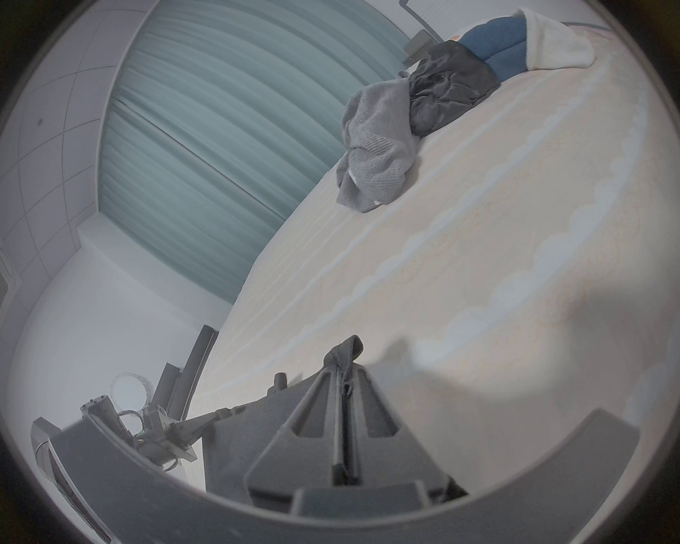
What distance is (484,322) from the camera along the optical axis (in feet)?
0.23

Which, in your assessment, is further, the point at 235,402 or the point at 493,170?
the point at 235,402

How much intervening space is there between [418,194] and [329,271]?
5.27 inches

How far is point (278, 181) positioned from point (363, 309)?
1.52 meters

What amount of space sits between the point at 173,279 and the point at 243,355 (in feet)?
8.33

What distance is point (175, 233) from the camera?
160.4 centimetres

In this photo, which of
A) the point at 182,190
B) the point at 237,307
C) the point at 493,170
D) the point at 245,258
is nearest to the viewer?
the point at 493,170

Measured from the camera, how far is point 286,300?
298 mm

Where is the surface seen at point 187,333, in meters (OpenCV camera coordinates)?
(-2.042, 0.811, 1.969)

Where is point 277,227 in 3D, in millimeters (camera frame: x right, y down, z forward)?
(-572, -416, 1627)

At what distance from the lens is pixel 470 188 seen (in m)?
0.12

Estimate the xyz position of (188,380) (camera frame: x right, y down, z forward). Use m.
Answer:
(-1.679, 1.191, 1.490)

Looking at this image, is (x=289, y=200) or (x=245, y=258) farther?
(x=245, y=258)

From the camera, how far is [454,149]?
15.7 centimetres

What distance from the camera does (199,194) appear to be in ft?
4.47

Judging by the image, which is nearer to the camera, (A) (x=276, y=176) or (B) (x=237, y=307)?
(B) (x=237, y=307)

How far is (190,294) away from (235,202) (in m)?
1.49

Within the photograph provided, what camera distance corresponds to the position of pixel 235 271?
2.00m

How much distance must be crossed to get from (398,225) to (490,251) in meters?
0.10

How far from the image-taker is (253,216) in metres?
1.55

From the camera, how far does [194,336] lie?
2.01m

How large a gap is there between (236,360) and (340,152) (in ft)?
4.59

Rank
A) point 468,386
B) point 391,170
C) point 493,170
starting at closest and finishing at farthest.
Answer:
point 468,386 → point 493,170 → point 391,170
